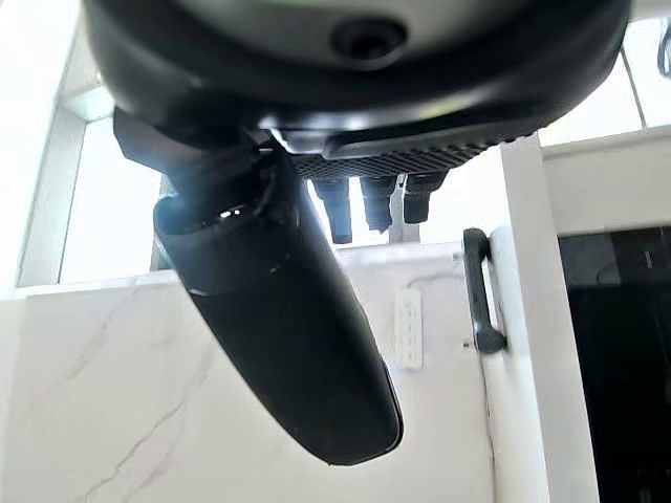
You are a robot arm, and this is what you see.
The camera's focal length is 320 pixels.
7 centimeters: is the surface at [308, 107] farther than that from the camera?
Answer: no
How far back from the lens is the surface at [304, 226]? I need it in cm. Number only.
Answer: 6.3
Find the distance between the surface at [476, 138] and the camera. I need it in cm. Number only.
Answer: 5.9
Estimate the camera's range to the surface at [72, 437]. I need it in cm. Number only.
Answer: 113.1
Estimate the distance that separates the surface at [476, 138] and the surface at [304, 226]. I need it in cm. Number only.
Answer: 3.6
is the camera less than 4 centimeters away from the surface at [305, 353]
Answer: no
